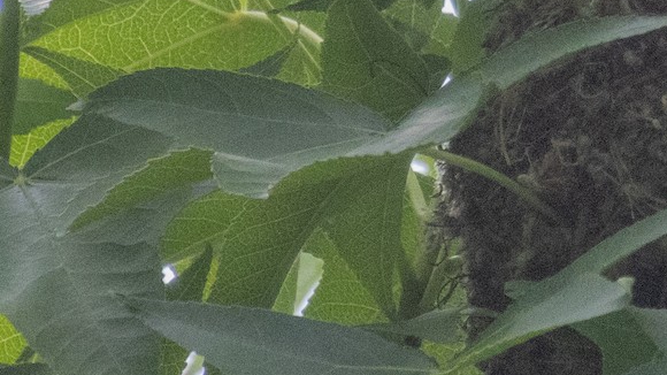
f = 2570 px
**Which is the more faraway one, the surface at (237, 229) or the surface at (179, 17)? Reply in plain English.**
The surface at (179, 17) is the more distant one.

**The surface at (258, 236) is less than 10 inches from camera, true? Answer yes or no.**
No

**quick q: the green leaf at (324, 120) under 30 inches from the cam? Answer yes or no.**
Yes

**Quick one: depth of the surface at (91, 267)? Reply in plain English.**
It's 22.4 inches away.

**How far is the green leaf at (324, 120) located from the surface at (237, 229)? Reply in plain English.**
The distance is about 2.2 inches.

